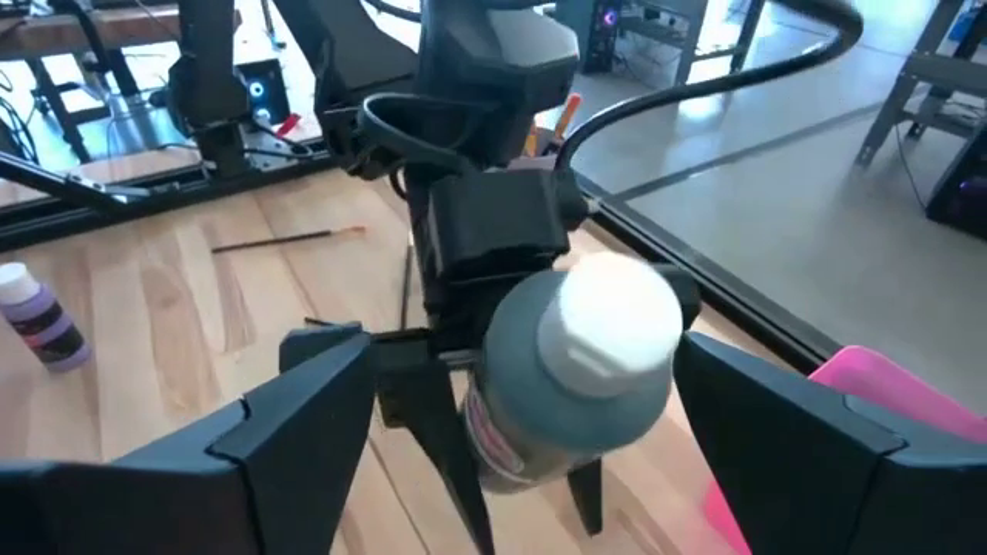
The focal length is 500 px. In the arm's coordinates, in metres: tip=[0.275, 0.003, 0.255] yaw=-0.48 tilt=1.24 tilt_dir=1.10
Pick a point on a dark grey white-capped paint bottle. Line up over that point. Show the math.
Dark grey white-capped paint bottle: at (563, 378)
Where the gripper would land: (538, 369)
Error right in the image: about 0.005 m
Error up in the image: about -0.002 m
Image right, in the arm's axes = (cos(yaw), sin(yaw)) = (cos(-0.48), sin(-0.48)) = (0.887, -0.462)
Image up, in the arm's axes = (-sin(yaw), cos(yaw)) = (0.462, 0.887)
Move = error right * image right + error up * image up = 0.005 * (0.887, -0.462) + (-0.002) * (0.462, 0.887) = (0.004, -0.004) m
New position = tip + move = (0.275, 0.003) + (0.004, -0.004) = (0.279, -0.001) m
Length of the move = sqrt(0.004^2 + (-0.004)^2) = 0.006 m
Lined up already (within 0.02 m)? 0.006 < 0.02, so yes
